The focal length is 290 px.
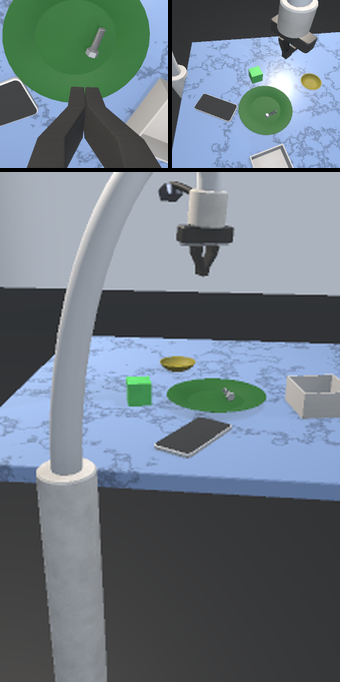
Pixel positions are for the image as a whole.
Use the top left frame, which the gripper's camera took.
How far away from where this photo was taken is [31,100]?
452mm

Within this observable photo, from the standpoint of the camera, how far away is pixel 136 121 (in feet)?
1.515

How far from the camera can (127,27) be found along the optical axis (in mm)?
389

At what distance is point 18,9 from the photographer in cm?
36.6

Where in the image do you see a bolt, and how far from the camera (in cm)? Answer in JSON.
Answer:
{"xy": [95, 44], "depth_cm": 39.4}

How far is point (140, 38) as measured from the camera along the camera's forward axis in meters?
0.393

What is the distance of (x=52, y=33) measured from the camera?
396mm

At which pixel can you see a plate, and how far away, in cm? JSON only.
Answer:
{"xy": [71, 27], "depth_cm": 39.2}

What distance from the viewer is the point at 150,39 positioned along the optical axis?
16.16 inches

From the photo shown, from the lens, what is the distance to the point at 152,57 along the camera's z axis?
42.5 cm
